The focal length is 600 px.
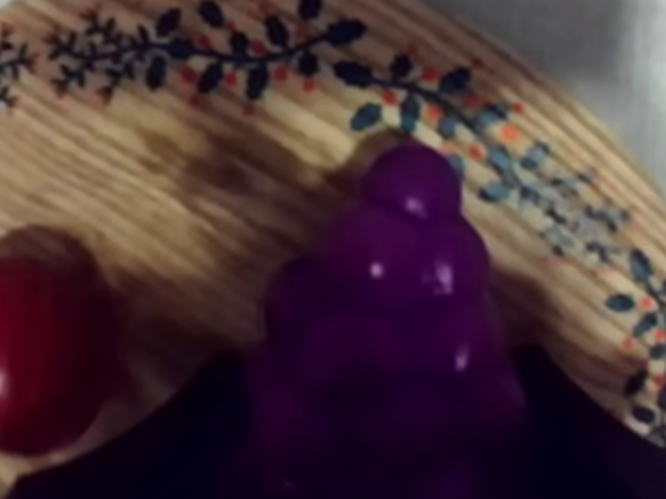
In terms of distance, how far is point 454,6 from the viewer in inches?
5.01

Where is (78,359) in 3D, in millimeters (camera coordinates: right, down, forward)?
(-58, 25, 124)

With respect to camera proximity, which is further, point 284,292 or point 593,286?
point 593,286

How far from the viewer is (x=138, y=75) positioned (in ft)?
0.417

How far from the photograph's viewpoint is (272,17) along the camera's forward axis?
4.77 inches

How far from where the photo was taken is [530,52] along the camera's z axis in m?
0.128

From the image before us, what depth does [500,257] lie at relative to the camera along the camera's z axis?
0.423 feet

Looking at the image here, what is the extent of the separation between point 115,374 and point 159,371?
0.49 inches

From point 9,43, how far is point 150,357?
0.088 meters

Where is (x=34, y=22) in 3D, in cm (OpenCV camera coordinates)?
(-7.5, -5.5, 12.5)

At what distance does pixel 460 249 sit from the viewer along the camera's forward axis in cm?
10.5

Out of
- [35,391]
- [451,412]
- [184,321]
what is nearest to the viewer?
[451,412]

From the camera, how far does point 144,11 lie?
0.123m

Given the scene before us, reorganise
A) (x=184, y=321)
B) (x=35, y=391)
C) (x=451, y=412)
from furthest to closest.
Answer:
1. (x=184, y=321)
2. (x=35, y=391)
3. (x=451, y=412)

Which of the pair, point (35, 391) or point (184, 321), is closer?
point (35, 391)

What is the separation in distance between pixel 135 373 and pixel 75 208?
45 mm

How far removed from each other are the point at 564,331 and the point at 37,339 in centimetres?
11.8

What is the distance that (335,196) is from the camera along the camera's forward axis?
5.16 inches

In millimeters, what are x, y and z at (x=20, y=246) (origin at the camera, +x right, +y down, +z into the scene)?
(-83, 0, 142)

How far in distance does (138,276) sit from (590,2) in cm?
13.0

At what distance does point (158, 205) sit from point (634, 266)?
0.113 m

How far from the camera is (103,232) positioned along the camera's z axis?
140 mm

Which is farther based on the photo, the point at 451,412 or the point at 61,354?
the point at 61,354
